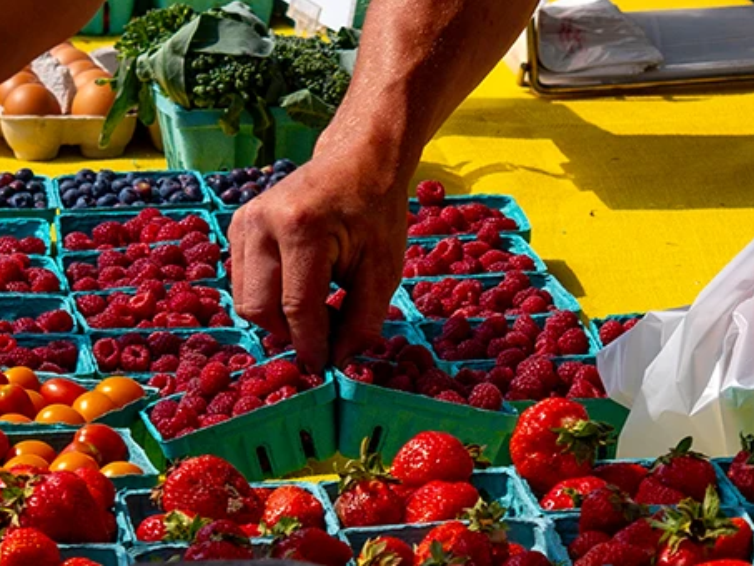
Based on the photo, the length of the strawberry located at [208, 490] is estimated at 0.05 metres.
